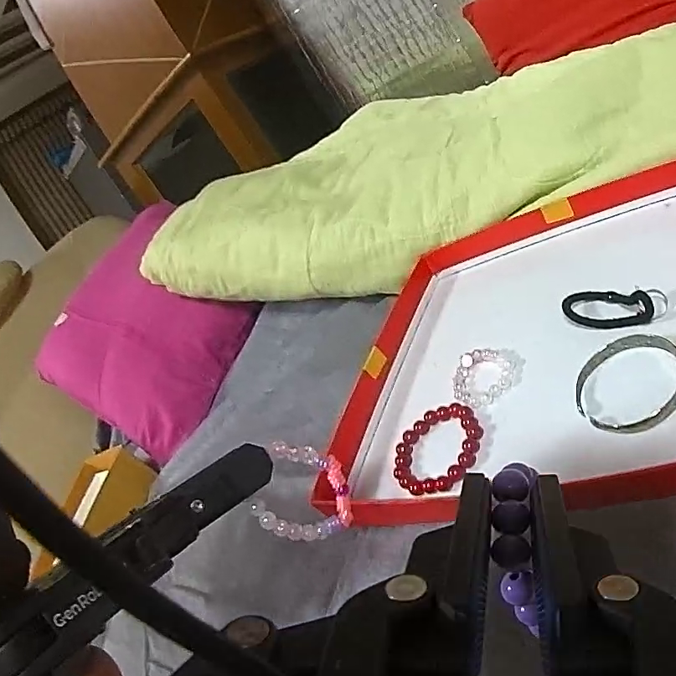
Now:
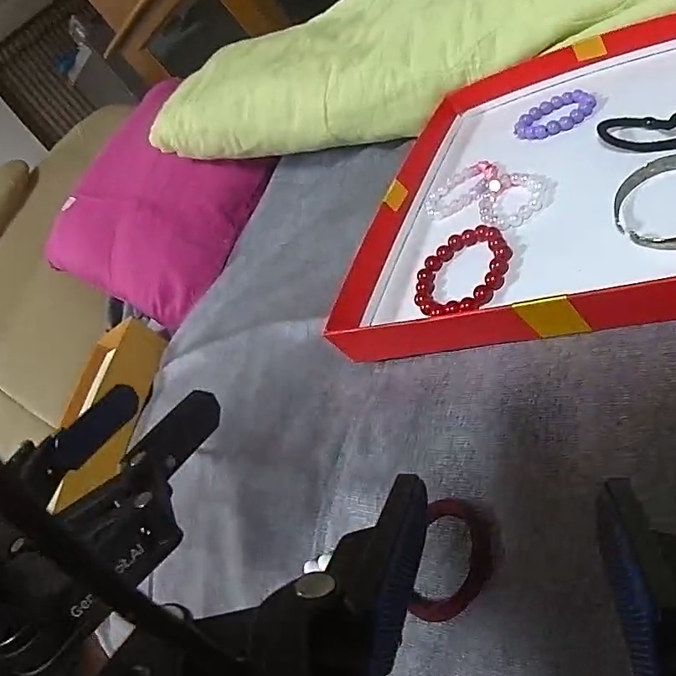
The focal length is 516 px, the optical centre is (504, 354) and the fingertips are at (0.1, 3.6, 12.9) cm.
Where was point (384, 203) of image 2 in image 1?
[364, 370]
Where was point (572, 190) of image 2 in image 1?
[538, 368]
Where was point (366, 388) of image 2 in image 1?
[350, 551]
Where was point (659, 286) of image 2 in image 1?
[616, 477]
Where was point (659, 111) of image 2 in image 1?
[621, 286]
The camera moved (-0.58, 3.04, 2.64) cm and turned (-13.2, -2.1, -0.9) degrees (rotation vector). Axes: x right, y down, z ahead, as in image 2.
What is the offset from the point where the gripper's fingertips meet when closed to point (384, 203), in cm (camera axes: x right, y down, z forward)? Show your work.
Match in image 1: (364, 370)
Lens distortion: too large to triangulate
Depth: about 33.9 cm
Right of the camera: about -8.4 cm
Down from the camera: about -10.5 cm
From the fingertips = (right, down, depth) - fingertips = (-8.4, -10.5, 33.9) - (0.1, 3.6, 12.9) = (-8.5, -14.1, 21.0) cm
Between the fingers? no
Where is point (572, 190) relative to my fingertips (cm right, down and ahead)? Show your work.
Match in image 1: (538, 368)
Lens distortion: too large to triangulate
Depth: about 28.1 cm
Right of the camera: about 3.8 cm
Down from the camera: about -9.3 cm
From the fingertips = (right, down, depth) - fingertips = (3.8, -9.3, 28.1) - (0.1, 3.6, 12.9) = (3.7, -12.9, 15.2) cm
Between the fingers? no
